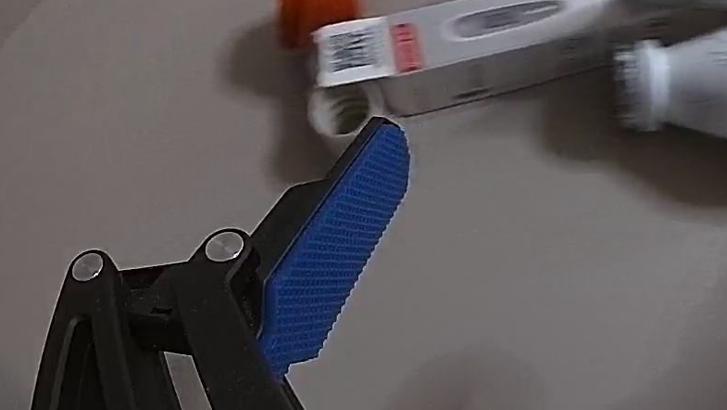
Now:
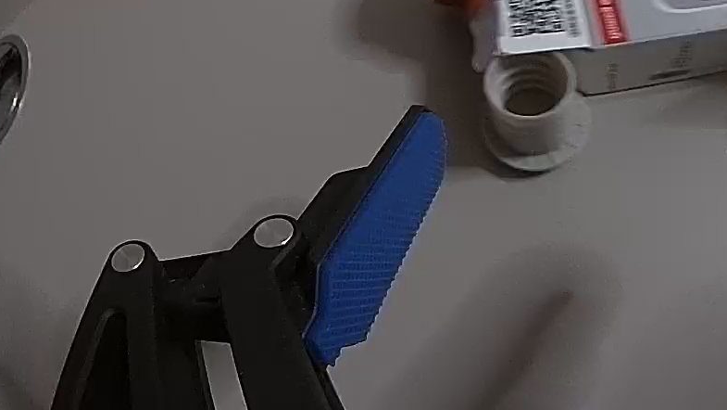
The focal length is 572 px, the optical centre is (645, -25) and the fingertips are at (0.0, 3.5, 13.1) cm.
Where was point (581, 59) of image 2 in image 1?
[387, 86]
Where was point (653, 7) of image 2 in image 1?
[443, 38]
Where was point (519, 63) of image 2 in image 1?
[340, 93]
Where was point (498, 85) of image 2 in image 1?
[325, 113]
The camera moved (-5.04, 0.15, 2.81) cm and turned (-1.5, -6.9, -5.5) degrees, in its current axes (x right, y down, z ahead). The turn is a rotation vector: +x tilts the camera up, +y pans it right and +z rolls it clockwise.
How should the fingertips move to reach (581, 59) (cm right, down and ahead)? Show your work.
In image 1: (387, 86)
Lens distortion: too large to triangulate
Depth ≈ 15.9 cm
Right of the camera = (x - centre x) * depth / focal length = (581 - 645) * 15.9 / 572 = -1.8 cm
Down from the camera = (y - centre y) * depth / focal length = (59 - (-25)) * 15.9 / 572 = 2.3 cm
Offset = (right, down, depth) - fingertips = (-1.8, 2.3, 15.9) - (0.0, 3.5, 13.1) = (-1.8, -1.2, 2.8) cm
If I closed now, would that point be between the fingertips? no
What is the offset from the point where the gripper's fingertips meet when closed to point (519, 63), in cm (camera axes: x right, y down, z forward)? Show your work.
In image 1: (340, 93)
Lens distortion: too large to triangulate
Depth ≈ 15.2 cm
Right of the camera = (x - centre x) * depth / focal length = (519 - 645) * 15.2 / 572 = -3.3 cm
Down from the camera = (y - centre y) * depth / focal length = (63 - (-25)) * 15.2 / 572 = 2.3 cm
Offset = (right, down, depth) - fingertips = (-3.3, 2.3, 15.2) - (0.0, 3.5, 13.1) = (-3.3, -1.2, 2.1) cm
If I closed now, would that point be between the fingertips? no
